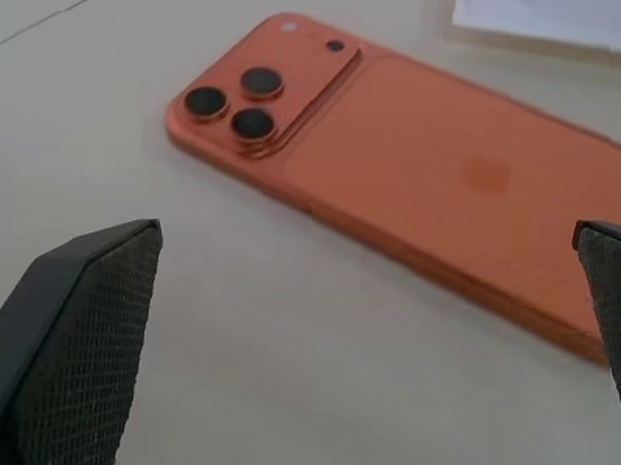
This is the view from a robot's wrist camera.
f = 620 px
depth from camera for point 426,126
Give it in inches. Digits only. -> 7.9
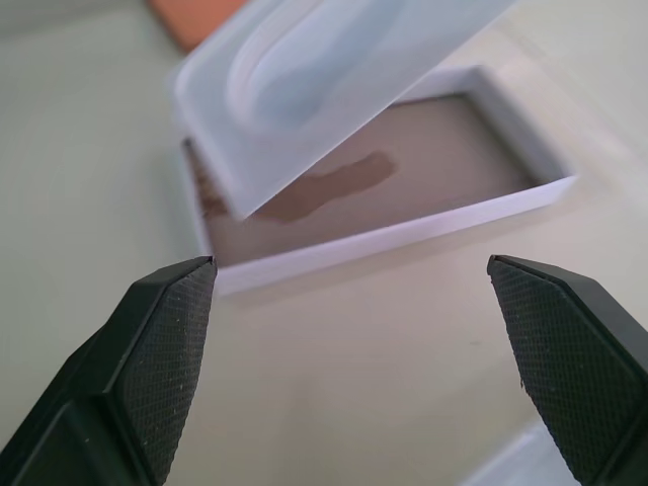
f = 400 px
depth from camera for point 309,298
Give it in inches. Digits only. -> 6.7
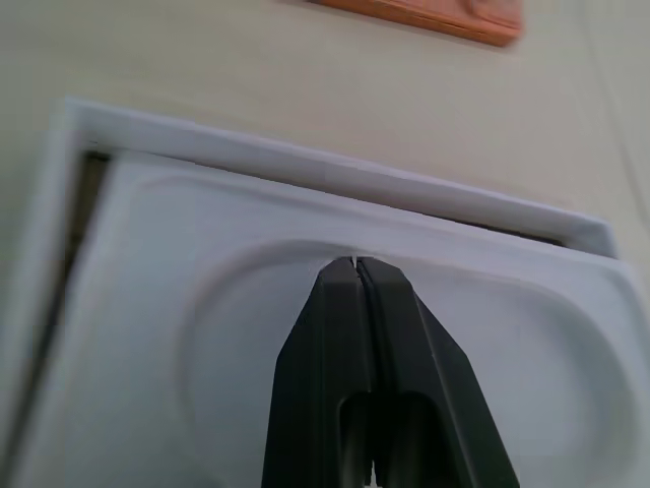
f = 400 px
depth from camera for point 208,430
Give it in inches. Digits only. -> 3.1
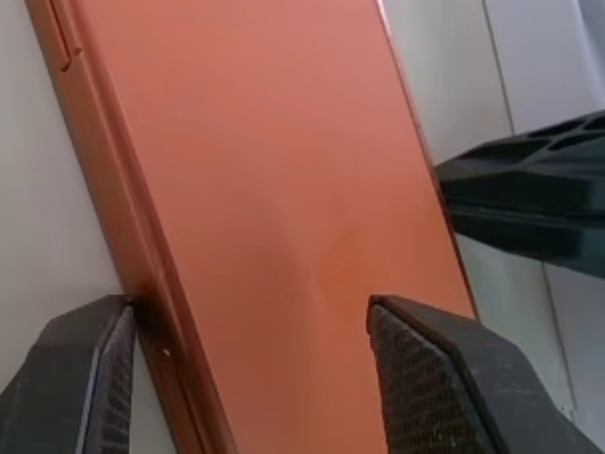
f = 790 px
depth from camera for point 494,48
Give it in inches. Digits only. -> 8.8
